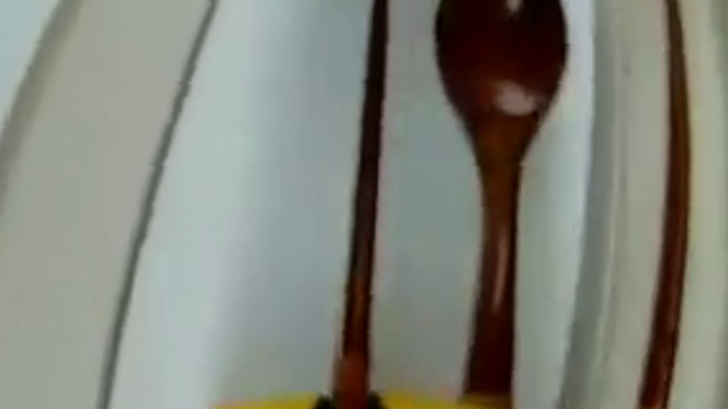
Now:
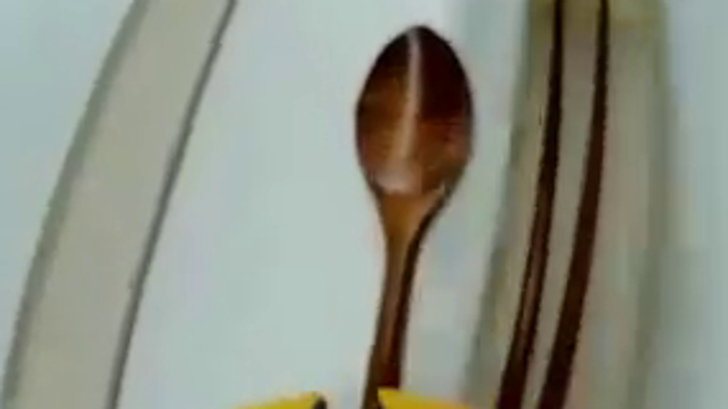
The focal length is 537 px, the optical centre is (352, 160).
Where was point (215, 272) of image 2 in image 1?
[250, 211]
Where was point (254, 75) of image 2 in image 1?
out of view
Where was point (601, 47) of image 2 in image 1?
out of view
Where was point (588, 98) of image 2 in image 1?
[665, 45]
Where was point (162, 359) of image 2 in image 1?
[174, 328]
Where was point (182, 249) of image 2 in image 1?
[200, 180]
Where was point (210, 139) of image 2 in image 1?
[236, 43]
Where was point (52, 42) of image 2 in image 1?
out of view
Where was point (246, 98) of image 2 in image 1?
out of view
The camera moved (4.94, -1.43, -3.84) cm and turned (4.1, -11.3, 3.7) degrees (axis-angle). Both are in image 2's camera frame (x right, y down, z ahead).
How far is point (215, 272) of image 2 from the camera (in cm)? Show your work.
Same point in image 1: (250, 211)
Lens distortion: small
Corrected for the turn = (250, 211) rotated by (-4.1, 11.3, -3.7) degrees = (361, 252)
Disparity in x = 361 − 215 = 146 px
Pixels from centre = 361 − 352 = 9 px
Depth = (focal length × move right − pixels from centre × move ahead) / disparity = (537 × 4.94 − 9 × (-3.84)) / 146 = (2652.78 − (-34.56)) / 146 = 2687.34 / 146 = 18.4 cm
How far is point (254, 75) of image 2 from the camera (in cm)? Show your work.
Same point in image 1: out of view, so can't triangulate
Estimated depth ≈ 21.0 cm
